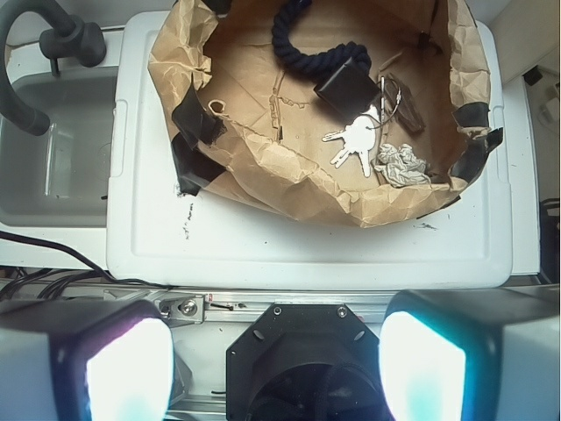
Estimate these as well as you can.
| the sink z-depth (inches) | 11.9 |
| keys pixel | (355, 144) |
| the spot at pixel (276, 117) z distance from camera (inches) | 11.9 |
| estimated 3D distance, the spot at pixel (279, 132) to the spot at pixel (454, 241) (inches) | 8.4 |
